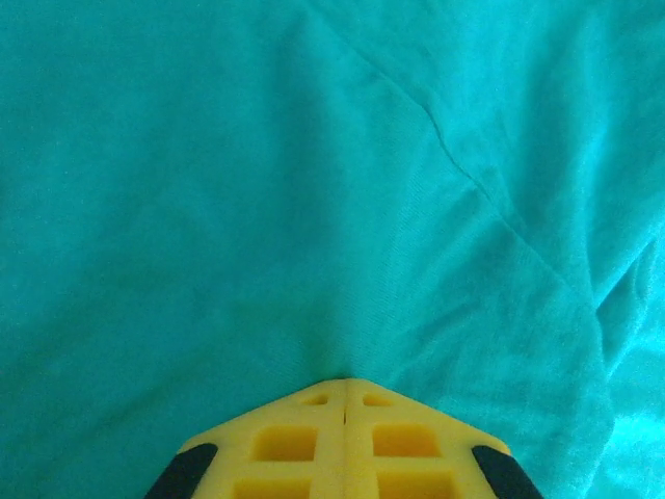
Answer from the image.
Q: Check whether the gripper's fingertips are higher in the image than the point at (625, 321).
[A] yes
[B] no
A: B
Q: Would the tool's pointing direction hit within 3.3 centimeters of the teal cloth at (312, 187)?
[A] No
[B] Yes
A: A
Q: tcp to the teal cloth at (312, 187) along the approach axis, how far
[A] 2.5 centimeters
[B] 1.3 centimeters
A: B
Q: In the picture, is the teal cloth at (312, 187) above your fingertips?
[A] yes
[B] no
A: A
